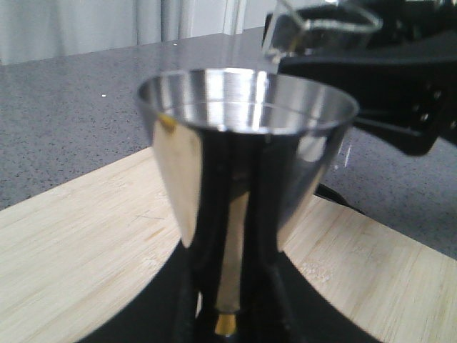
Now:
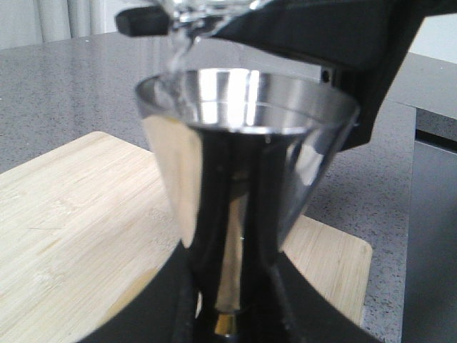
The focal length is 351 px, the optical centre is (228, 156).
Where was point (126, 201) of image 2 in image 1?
hidden
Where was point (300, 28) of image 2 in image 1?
moved
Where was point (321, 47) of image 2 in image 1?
moved
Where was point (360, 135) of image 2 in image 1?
moved
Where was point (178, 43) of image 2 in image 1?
moved
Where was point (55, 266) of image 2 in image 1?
[161, 254]
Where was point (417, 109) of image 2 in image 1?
out of view
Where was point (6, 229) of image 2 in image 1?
[118, 214]
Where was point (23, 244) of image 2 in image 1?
[132, 229]
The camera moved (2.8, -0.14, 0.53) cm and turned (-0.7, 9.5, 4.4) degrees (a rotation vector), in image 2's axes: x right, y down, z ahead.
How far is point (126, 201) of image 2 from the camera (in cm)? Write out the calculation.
Match in image 1: hidden, so can't triangulate
Depth ≈ 27.3 cm
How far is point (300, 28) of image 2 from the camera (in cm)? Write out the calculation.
Match in image 1: it moved, so can't triangulate
Depth ≈ 10.0 cm
